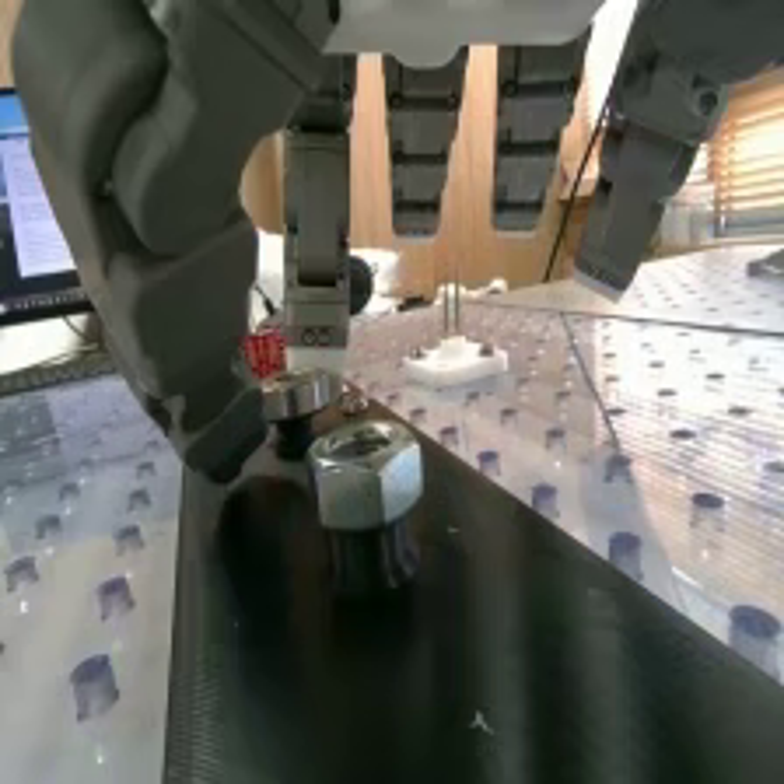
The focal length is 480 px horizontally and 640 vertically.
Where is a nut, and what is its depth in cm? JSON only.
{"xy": [365, 474], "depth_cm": 7.7}
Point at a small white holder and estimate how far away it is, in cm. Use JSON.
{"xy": [460, 362], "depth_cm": 21.8}
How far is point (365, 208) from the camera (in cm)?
261.6
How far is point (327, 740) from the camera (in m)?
0.058
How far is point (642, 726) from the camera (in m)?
0.054
